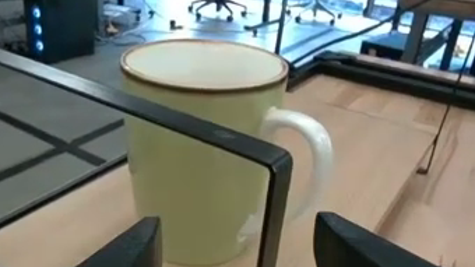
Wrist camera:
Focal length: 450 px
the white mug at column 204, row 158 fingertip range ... 0.13 meters
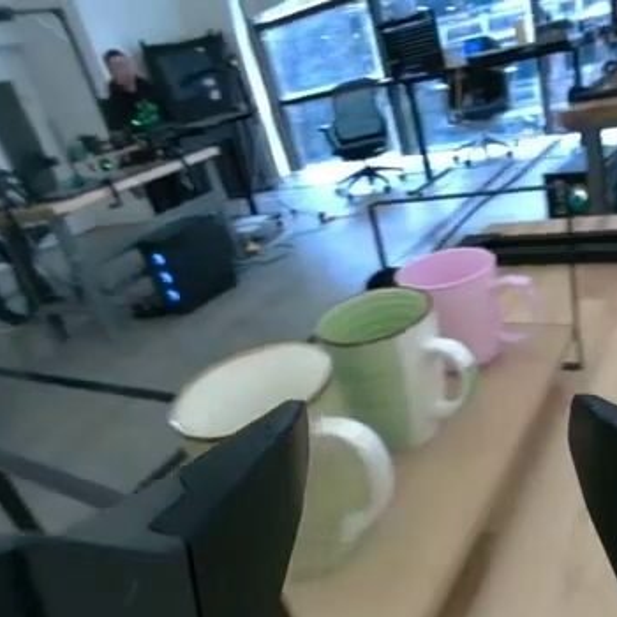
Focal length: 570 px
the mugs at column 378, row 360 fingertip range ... 0.27 meters
